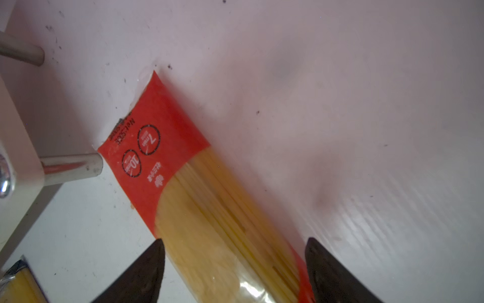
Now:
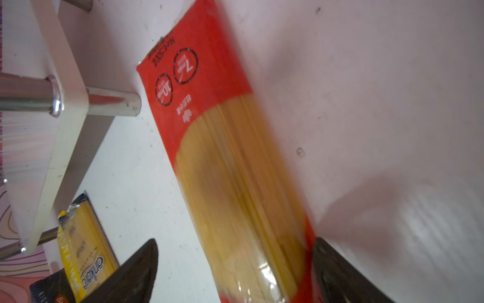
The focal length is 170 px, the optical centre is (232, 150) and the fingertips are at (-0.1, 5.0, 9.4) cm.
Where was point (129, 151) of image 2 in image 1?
[87, 211]
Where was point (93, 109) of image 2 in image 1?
[48, 181]
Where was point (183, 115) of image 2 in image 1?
[155, 180]
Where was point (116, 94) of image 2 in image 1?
[74, 159]
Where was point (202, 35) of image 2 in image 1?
[159, 112]
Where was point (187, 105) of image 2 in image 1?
[157, 171]
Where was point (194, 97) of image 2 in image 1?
[163, 163]
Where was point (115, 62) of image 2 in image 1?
[71, 120]
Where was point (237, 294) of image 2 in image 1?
out of view
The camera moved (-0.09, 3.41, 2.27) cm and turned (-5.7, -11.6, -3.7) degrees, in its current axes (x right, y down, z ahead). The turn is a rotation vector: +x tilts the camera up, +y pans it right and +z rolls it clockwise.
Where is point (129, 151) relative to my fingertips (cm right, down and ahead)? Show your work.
Same point in image 1: (87, 211)
Lens distortion: small, but non-square pixels can throw off triangulation
Estimated depth ≈ 20.9 cm
Right of the camera = (x - centre x) · depth / focal length = (129 - 232) · 20.9 / 170 = -12.7 cm
Down from the camera = (y - centre y) · depth / focal length = (151 - 150) · 20.9 / 170 = 0.1 cm
From the fingertips = (right, down, depth) - fingertips = (-12.7, 0.1, 20.9) - (-0.1, 5.0, 9.4) = (-12.6, -4.9, 11.5) cm
If I closed now, would that point be between the fingertips? no
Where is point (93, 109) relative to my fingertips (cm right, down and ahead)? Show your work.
Same point in image 1: (48, 181)
Lens distortion: small, but non-square pixels can throw off triangulation
Estimated depth ≈ 15.0 cm
Right of the camera ≈ -12.3 cm
Down from the camera ≈ -3.4 cm
From the fingertips = (right, down, depth) - fingertips = (-12.3, -3.4, 15.0) - (-0.1, 5.0, 9.4) = (-12.2, -8.4, 5.6) cm
If I closed now, would that point be between the fingertips? no
